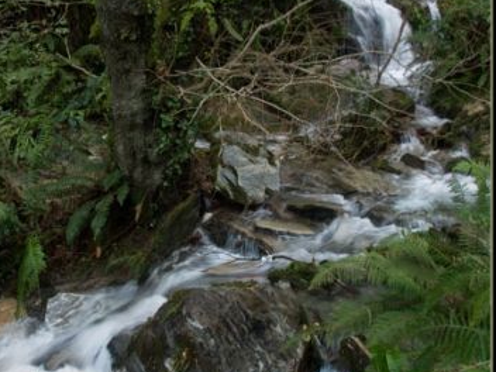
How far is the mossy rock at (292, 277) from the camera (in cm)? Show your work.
Edges: (267, 274), (316, 274)
Physical size ≈ 35.3 cm
Apparent size = 316 - 267 = 49 px
Focal length ≈ 640 px
Depth = focal length * physical size / apparent size = 640 * 35.3 / 49 = 461.1 cm
